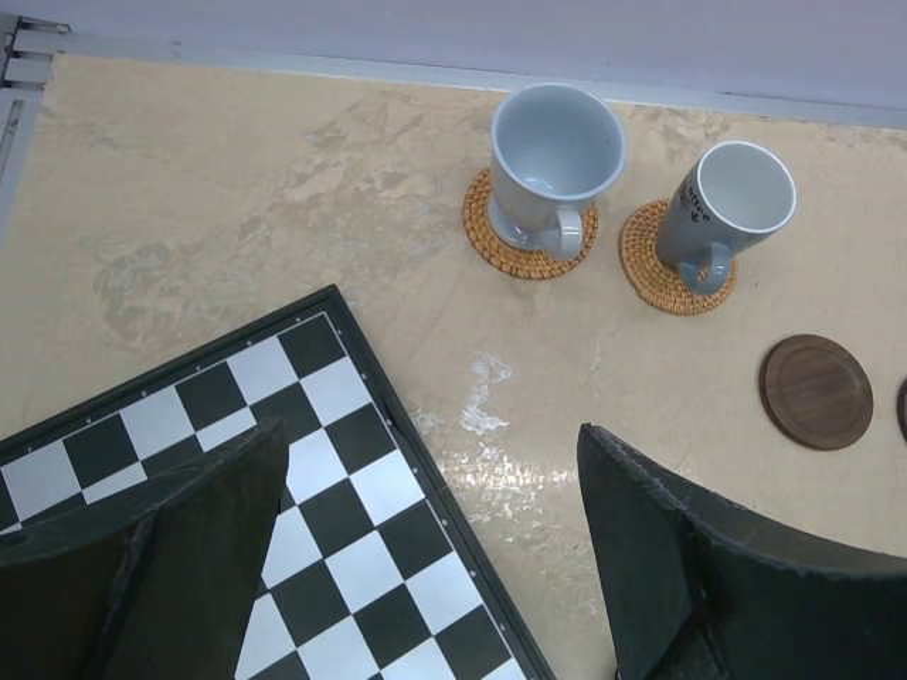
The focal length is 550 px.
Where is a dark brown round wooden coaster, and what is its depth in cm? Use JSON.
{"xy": [814, 386], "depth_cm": 41.8}
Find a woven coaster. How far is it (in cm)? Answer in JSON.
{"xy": [517, 262], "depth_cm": 42.2}
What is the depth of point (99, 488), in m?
0.33
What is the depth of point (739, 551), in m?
0.07
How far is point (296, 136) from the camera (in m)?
0.44
